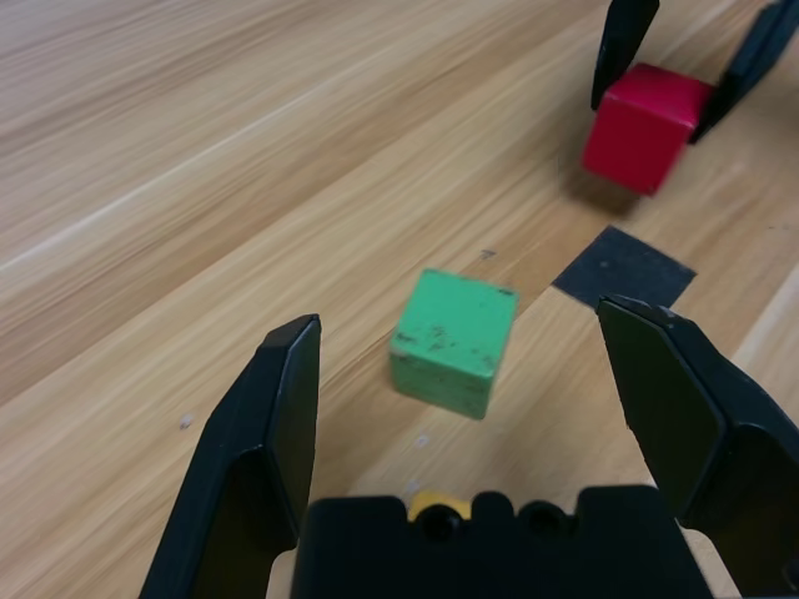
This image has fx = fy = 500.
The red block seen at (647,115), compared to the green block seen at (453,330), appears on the right side in the image.
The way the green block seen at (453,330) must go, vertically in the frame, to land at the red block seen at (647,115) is up.
